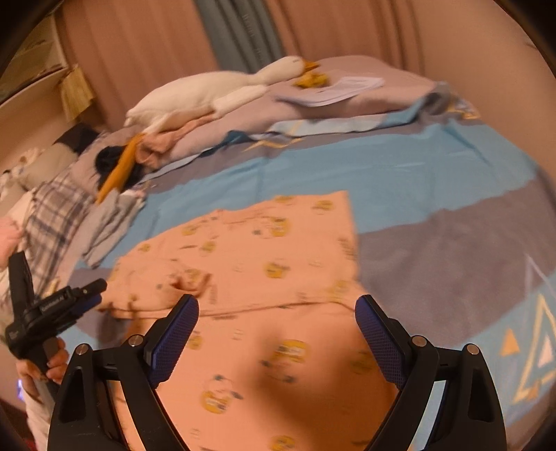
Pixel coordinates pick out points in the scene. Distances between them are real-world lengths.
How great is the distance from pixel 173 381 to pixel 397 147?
52.6 centimetres

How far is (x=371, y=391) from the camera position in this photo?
14.3cm

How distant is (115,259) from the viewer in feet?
1.31

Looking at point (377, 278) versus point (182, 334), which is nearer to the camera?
point (182, 334)

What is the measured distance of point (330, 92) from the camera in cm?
50.5

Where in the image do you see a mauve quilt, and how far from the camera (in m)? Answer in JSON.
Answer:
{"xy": [382, 93], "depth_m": 0.431}

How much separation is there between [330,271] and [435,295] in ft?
0.40

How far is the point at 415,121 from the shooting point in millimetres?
391

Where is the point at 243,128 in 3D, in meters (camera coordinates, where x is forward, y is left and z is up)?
(0.522, 0.092, 0.300)

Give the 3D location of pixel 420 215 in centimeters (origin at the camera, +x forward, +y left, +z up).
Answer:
(24.1, -19.2, 3.2)

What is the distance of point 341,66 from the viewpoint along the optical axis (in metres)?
0.73

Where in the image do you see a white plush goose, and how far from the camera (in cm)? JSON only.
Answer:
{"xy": [208, 93], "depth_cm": 62.8}

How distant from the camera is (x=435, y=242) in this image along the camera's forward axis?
209 mm

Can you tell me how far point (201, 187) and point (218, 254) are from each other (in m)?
0.21

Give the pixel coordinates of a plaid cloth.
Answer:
(55, 215)

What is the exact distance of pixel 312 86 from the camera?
0.62 meters

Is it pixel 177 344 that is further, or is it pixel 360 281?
pixel 360 281

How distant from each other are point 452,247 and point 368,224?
0.12 meters

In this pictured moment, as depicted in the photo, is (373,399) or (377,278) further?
(377,278)

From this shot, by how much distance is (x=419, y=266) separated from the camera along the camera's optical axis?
20.1 centimetres
